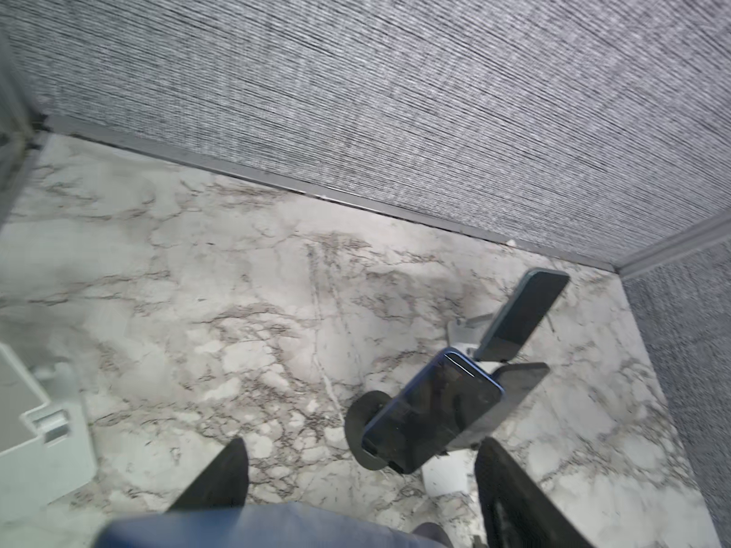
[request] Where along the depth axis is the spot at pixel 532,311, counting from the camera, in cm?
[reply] 40 cm.
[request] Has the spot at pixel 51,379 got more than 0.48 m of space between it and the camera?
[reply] No.
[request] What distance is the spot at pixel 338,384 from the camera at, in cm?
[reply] 40 cm.
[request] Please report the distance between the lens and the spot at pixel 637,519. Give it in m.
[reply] 0.50 m.
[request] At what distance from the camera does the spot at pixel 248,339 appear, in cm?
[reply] 37 cm.
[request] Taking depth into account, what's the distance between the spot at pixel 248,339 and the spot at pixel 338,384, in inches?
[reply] 5 in.
